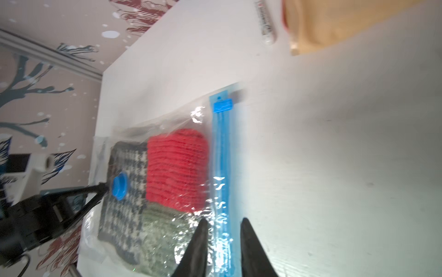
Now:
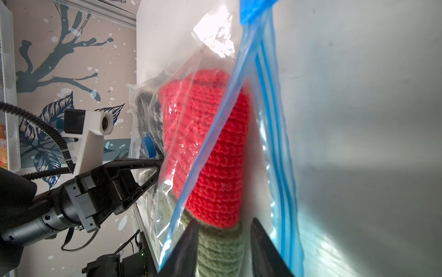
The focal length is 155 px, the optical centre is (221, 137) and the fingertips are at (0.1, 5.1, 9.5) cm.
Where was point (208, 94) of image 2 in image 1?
[193, 144]
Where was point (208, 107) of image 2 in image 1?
[192, 153]
